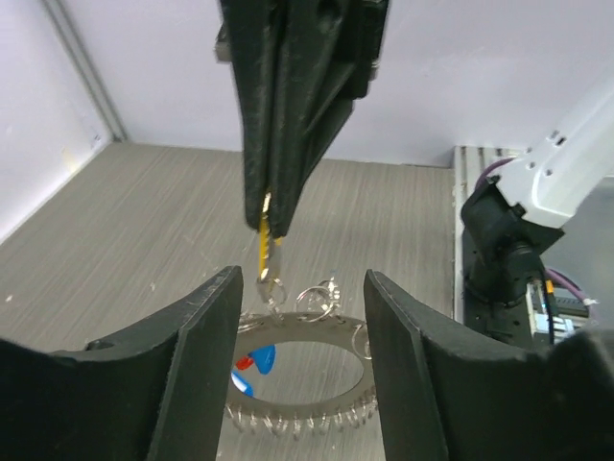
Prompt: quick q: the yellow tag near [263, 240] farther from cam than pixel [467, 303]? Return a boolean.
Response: False

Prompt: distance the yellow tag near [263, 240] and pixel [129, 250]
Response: 19.5 inches

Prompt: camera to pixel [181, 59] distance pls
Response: 27.3 inches

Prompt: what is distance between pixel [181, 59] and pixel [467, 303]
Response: 25.1 inches

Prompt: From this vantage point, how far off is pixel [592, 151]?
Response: 11.7 inches

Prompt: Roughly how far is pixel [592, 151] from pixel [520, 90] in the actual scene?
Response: 14.0 inches

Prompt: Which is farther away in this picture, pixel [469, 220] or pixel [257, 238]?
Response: Pixel [257, 238]

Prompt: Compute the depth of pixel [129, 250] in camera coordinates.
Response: 22.8 inches

